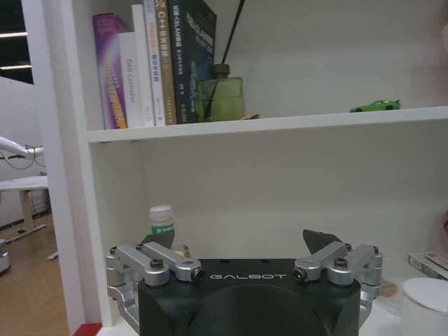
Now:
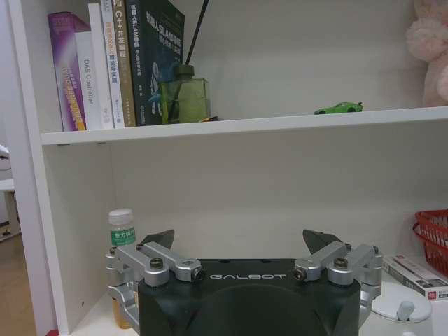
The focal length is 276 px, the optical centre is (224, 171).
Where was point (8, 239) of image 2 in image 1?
[23, 237]
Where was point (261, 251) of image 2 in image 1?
[290, 248]
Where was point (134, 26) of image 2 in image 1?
[176, 27]
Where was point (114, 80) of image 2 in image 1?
[156, 79]
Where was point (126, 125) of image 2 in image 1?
[167, 123]
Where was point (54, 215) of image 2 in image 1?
[99, 210]
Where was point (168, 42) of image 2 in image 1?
[203, 41]
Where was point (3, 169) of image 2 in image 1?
[20, 168]
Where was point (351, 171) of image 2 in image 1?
[381, 168]
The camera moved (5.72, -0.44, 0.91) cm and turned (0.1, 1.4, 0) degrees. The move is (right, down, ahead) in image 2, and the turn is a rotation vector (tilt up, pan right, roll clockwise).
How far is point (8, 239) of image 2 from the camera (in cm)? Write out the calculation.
In image 1: (23, 237)
Lens distortion: small
Without the rotation = (23, 237) rotated by (-0.1, -1.4, 0) degrees = (12, 239)
Shift in x = 12 - 8 = 4 px, too small to triangulate
Estimated depth ~ 332.4 cm
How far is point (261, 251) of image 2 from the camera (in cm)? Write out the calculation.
In image 1: (290, 248)
Lens distortion: small
Without the rotation = (290, 248) rotated by (-0.1, -1.4, 0) degrees = (283, 248)
Shift in x = 283 - 261 = 22 px
Pixels from centre = 283 - 224 = 59 px
Depth = (focal length * move right - pixels from centre * move ahead) / shift = (276 * 5.72 - 59 * 0.91) / 22 = (1578.72 - 53.69) / 22 = 1525.03 / 22 = 69.3 cm
